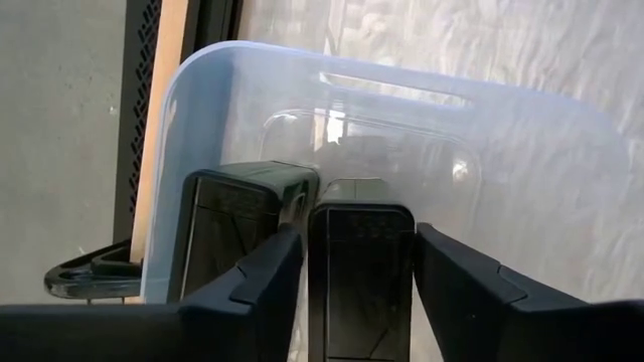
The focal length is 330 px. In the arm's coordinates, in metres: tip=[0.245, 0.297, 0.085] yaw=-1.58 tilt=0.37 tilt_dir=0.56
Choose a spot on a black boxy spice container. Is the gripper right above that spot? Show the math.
Black boxy spice container: at (359, 272)
Where the gripper would land: (354, 241)
Gap right in the picture ~ 0.004 m
Gap up in the picture ~ -0.005 m
Picture right, in the arm's axes = (cos(yaw), sin(yaw)) = (cos(-1.58), sin(-1.58)) = (-0.009, -1.000)
Picture up, in the arm's axes = (-sin(yaw), cos(yaw)) = (1.000, -0.009)
Move = gap right * picture right + gap up * picture up = 0.004 * (-0.009, -1.000) + (-0.005) * (1.000, -0.009) = (-0.005, -0.004) m
New position = tip + move = (0.245, 0.297) + (-0.005, -0.004) = (0.240, 0.293) m
Length of the move = sqrt((-0.005)**2 + (-0.004)**2) = 0.006 m
Lined up (within 0.02 m)? 0.006 < 0.02, so yes
